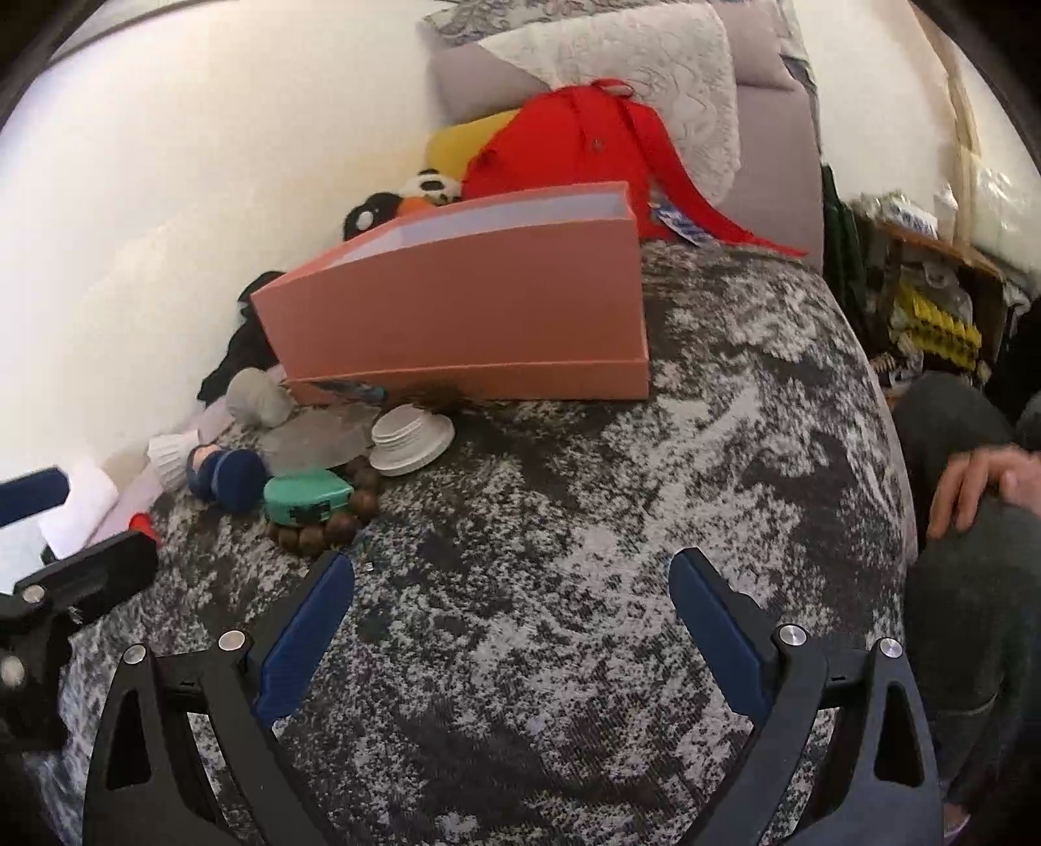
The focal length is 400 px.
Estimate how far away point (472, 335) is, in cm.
27.5
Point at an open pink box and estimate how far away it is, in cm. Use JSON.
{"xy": [468, 312], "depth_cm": 26.5}
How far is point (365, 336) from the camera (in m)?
0.30
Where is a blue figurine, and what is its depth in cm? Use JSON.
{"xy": [224, 474], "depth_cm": 25.1}
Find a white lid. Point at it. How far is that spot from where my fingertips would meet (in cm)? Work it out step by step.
Where the fingertips would meet: at (514, 551), depth ≈ 12.9 cm
White lid: at (410, 436), depth ≈ 26.0 cm
Forward = object depth − fingertip depth = 26.0 − 12.9 = 13.1 cm
Right of the fingertips ≈ -6.8 cm
Down from the fingertips ≈ -4.0 cm
Straight-line distance = √(forward² + right² + down²) = √(13.1² + (-6.8)² + (-4.0)²) = 15.3 cm
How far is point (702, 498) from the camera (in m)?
0.20
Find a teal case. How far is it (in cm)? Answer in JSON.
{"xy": [306, 498], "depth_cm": 22.3}
